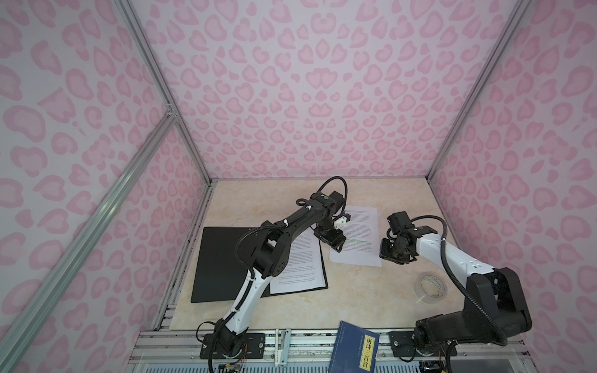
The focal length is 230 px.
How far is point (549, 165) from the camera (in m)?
0.674
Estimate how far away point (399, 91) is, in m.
0.921
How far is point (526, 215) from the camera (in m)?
0.746
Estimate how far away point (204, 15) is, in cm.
73.3
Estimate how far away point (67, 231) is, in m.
0.553
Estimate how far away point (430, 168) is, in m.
1.223
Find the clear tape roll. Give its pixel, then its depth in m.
(425, 291), 0.822 m
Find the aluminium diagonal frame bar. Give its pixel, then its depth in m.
(71, 258), 0.519 m
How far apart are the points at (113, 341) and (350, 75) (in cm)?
116.2
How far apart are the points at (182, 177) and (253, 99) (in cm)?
47.0
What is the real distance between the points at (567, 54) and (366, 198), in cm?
76.8
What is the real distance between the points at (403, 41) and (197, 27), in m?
0.685
